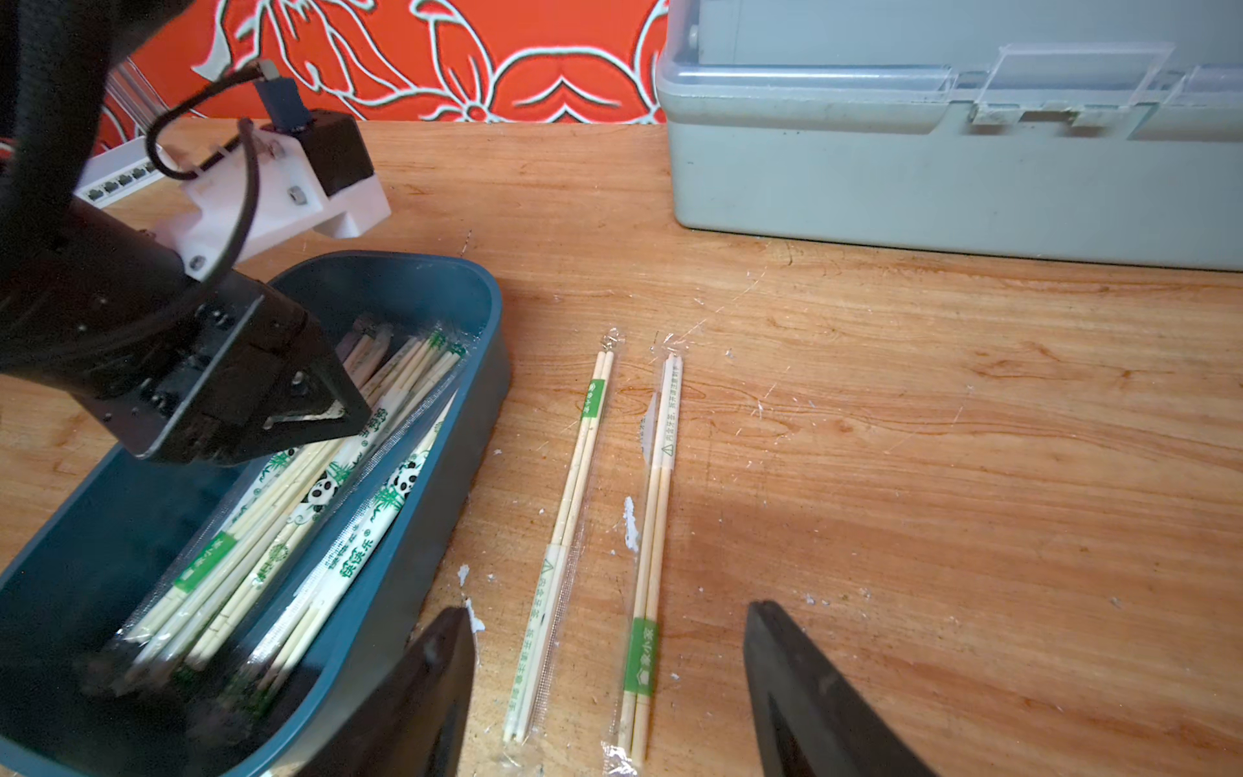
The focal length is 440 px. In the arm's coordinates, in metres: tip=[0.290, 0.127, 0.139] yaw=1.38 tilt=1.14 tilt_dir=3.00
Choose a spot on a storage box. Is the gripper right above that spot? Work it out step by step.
Storage box: pixel (964, 125)
Going straight down, the gripper lands at: (635, 689)
Offset right in the picture ≈ 0.195 m
Offset up in the picture ≈ 0.238 m
Picture right, in the arm's axes = (cos(yaw), sin(yaw)) = (cos(1.38), sin(1.38)) = (0.190, 0.982)
Picture up, in the arm's axes = (-sin(yaw), cos(yaw)) = (-0.982, 0.190)
Move = offset right × picture right + offset up × picture up = 0.195 × (0.190, 0.982) + 0.238 × (-0.982, 0.190) = (-0.197, 0.237) m
Target = tip + move = (0.290, 0.127) + (-0.197, 0.237) = (0.093, 0.364) m
Length of the move = √((-0.197)² + 0.237²) = 0.308 m
Lined up (within 0.02 m)? 0.308 ≥ 0.02, so no
